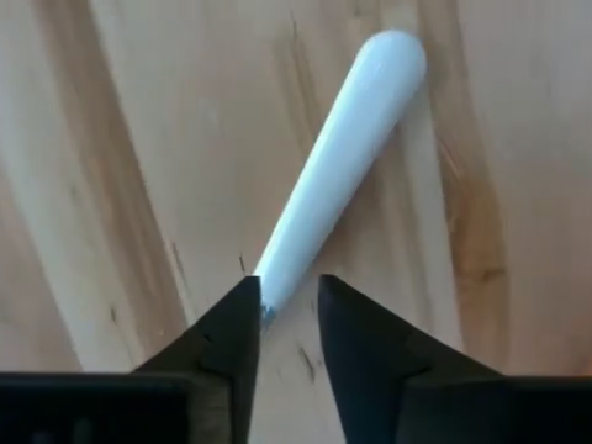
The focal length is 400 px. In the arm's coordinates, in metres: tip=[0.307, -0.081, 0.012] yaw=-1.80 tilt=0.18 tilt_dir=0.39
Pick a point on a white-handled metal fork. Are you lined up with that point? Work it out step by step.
White-handled metal fork: at (336, 160)
Spot straight below the gripper: (295, 282)
Error right in the image ≈ 0.011 m
Error up in the image ≈ 0.036 m
Image right, in the arm's axes = (cos(yaw), sin(yaw)) = (cos(-1.80), sin(-1.80)) = (-0.227, -0.974)
Image up, in the arm's axes = (-sin(yaw), cos(yaw)) = (0.974, -0.227)
Move = error right · image right + error up · image up = 0.011 · (-0.227, -0.974) + 0.036 · (0.974, -0.227) = (0.033, -0.019) m
New position = tip + move = (0.307, -0.081) + (0.033, -0.019) = (0.340, -0.100) m
Length of the move = √(0.033² + (-0.019)²) = 0.038 m
Lined up (within 0.02 m)? 0.038 ≥ 0.02, so no
